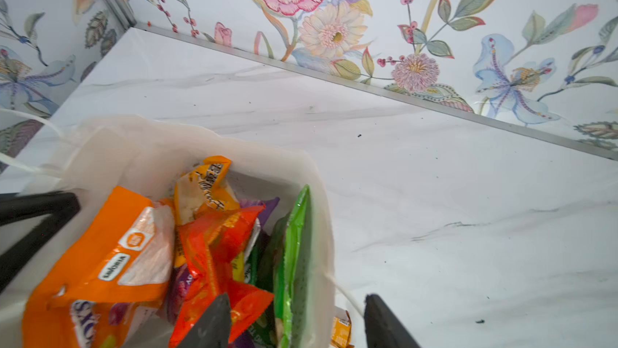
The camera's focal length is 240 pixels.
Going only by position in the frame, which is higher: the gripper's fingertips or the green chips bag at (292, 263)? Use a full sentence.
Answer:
In the frame, the green chips bag at (292, 263) appears higher than the gripper's fingertips.
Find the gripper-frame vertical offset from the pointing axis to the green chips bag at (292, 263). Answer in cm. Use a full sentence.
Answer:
The TCP, moving up or down in the gripper's frame to center on the green chips bag at (292, 263), needs to go 5.8 cm down.
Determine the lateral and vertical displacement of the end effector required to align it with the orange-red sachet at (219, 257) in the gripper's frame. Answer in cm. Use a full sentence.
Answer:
The in-plane displacement from the gripper axis to the orange-red sachet at (219, 257) amounts to 5.0 cm to the left and 3.9 cm down.
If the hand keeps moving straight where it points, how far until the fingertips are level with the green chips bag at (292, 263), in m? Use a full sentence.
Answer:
Measured along the approach axis, the fingertips are short of the green chips bag at (292, 263) by 0.075 m.
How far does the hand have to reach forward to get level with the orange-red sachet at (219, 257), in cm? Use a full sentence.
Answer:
Moving straight along its axis, the tool tip reaches the level of the orange-red sachet at (219, 257) after 6.3 cm.
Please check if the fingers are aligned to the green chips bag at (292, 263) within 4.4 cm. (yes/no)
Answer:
No
